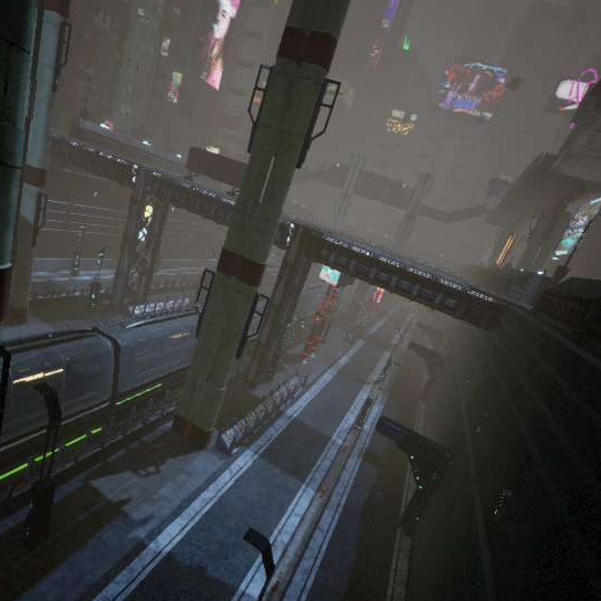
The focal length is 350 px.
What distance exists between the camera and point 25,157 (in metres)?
20.7

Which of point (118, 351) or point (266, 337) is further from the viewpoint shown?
point (266, 337)

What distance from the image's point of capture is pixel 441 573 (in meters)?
11.4

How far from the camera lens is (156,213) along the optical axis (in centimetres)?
3000

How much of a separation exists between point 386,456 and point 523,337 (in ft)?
41.9

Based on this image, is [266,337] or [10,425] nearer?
[10,425]

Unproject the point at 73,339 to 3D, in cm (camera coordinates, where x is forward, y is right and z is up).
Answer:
(1454, -949, -166)

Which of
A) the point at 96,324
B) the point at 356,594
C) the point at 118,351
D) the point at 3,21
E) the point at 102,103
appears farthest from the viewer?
the point at 102,103

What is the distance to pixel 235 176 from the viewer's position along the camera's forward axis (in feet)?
99.4

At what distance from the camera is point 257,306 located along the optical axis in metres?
31.6

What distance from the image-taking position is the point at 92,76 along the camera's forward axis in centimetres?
4368

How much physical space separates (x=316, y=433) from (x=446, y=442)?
315 inches

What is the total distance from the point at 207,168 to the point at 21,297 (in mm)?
17363

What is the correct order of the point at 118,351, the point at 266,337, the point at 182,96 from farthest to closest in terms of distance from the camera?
1. the point at 182,96
2. the point at 266,337
3. the point at 118,351

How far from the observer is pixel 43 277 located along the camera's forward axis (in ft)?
103

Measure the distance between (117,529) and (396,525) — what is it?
12924mm

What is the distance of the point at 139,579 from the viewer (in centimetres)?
1140

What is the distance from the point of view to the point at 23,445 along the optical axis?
1302 cm

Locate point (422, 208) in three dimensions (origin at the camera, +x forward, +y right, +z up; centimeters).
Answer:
(7023, 2378, 1793)

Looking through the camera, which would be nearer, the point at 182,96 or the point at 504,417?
the point at 504,417

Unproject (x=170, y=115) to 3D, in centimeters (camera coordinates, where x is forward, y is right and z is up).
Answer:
(5772, -2104, 2977)

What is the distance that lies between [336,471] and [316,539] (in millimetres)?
4987

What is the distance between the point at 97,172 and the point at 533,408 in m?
33.1
